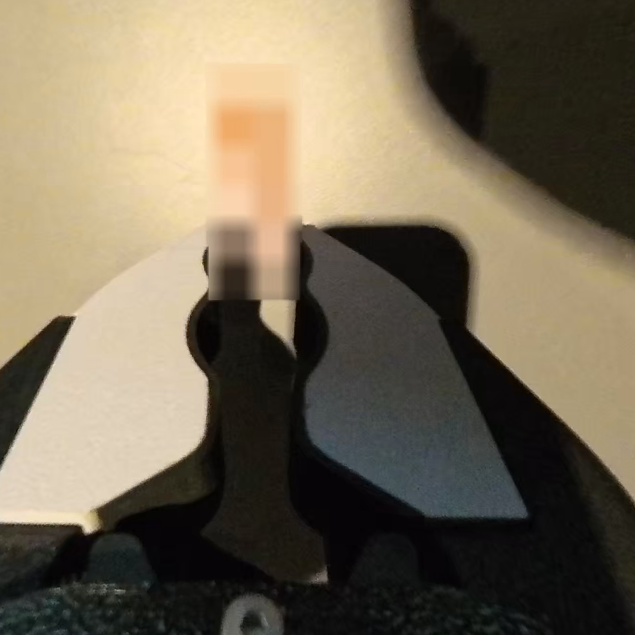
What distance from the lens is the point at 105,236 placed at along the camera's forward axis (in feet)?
0.466

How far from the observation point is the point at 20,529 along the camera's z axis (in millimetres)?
60

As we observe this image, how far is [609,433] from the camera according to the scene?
6.27 inches

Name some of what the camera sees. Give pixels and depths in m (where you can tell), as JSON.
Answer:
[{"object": "orange plate", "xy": [249, 185]}, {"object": "tabletop", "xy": [56, 31], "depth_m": 0.129}]

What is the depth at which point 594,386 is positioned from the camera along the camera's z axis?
0.513 feet

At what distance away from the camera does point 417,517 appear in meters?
0.067

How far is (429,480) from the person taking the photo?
7.1 cm

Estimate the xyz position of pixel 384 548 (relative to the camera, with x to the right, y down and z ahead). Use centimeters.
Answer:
(0.7, 2.6, 6.2)

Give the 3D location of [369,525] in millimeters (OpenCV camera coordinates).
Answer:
(6, 26, 70)

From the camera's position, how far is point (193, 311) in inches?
3.70

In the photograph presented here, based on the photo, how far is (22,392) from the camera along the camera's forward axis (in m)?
0.075
